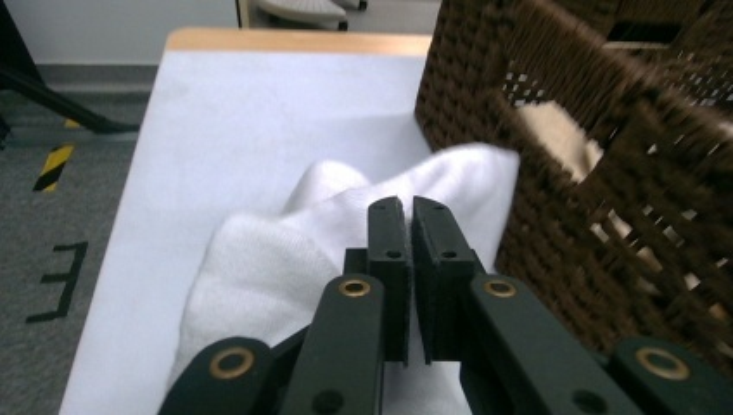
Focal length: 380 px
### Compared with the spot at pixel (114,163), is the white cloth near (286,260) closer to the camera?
Yes.

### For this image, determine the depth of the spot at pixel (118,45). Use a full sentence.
The camera is separated from the spot at pixel (118,45) by 1269 mm.

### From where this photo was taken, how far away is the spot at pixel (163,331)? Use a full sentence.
The depth of the spot at pixel (163,331) is 170 mm.

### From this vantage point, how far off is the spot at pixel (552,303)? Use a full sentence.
The image puts the spot at pixel (552,303) at a depth of 175 mm.

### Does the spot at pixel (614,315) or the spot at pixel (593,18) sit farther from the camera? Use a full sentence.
Comparing the spot at pixel (593,18) and the spot at pixel (614,315), the more distant object is the spot at pixel (593,18).

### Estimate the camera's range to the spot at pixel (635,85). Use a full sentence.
Relative to the camera, the spot at pixel (635,85) sits at a depth of 128 mm.

